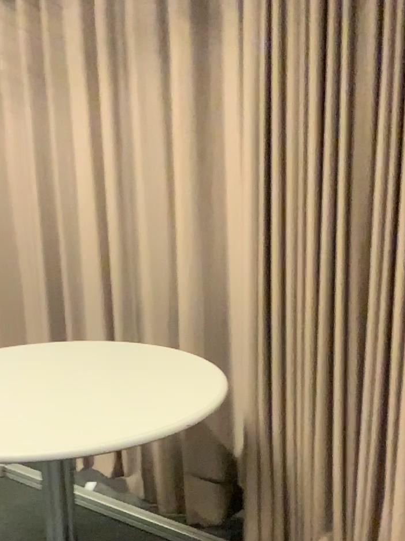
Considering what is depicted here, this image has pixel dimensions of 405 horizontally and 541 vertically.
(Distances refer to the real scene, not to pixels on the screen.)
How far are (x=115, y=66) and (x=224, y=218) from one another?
636mm

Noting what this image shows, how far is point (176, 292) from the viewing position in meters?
3.10

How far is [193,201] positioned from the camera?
3.00 m

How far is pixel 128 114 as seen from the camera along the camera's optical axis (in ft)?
10.2

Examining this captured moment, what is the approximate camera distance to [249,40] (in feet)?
8.91

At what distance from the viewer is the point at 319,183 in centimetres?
263

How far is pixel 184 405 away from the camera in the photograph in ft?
7.69

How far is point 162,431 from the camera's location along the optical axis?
87.7 inches

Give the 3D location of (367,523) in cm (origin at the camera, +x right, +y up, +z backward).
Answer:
(49, -75, -269)

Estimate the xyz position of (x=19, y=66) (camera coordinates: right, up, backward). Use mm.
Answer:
(-661, 730, -3418)

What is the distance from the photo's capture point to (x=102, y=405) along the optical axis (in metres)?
2.36

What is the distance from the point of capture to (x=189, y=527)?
3199mm

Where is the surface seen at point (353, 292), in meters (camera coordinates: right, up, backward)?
(0.42, -0.06, -2.60)
